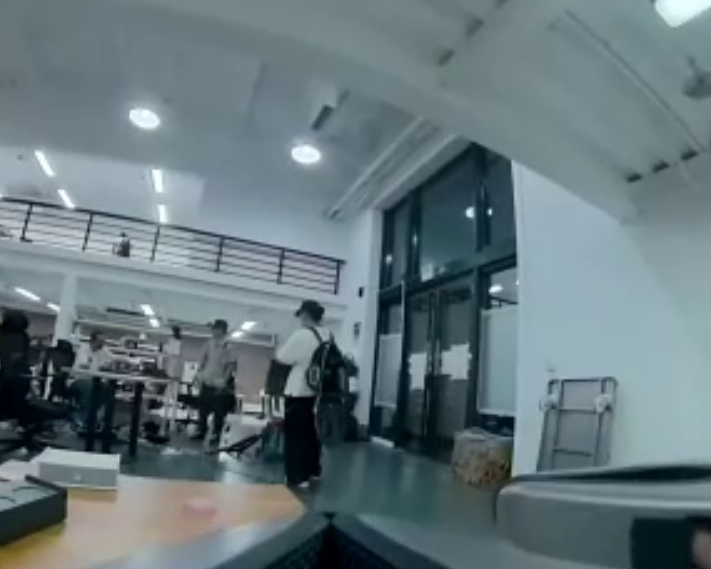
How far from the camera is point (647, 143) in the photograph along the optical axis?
2280mm

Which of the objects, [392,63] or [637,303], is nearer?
[392,63]

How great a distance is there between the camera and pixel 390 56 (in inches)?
71.56

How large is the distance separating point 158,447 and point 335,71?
3866 millimetres

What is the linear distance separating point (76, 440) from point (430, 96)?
4151 millimetres

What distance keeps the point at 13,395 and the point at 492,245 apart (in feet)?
17.11

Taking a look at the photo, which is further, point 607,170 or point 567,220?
point 567,220

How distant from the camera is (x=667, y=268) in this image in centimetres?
250.5

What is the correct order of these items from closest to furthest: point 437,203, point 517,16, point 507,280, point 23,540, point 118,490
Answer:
point 23,540, point 118,490, point 517,16, point 507,280, point 437,203

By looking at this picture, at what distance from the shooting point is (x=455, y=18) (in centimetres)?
168.5

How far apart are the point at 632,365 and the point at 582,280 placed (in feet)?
2.92

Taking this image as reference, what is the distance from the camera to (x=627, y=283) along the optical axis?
9.150 ft

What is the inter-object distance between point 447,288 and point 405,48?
3.88m

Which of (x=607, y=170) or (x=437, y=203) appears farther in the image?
(x=437, y=203)

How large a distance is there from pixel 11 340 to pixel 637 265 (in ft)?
16.33

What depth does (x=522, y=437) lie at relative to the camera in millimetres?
3251

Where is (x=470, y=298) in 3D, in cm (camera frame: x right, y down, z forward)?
(153.3, 16.9, 496.5)

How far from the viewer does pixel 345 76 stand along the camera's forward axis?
72.31 inches

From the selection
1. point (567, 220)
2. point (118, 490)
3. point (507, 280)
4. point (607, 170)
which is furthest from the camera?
point (507, 280)

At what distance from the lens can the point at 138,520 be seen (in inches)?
30.24

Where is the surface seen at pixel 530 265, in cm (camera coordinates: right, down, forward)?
(179.1, -21.2, 374.1)

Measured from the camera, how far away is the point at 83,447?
9.005 ft

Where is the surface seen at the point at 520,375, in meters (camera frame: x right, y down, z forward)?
(1.632, 0.870, 3.513)
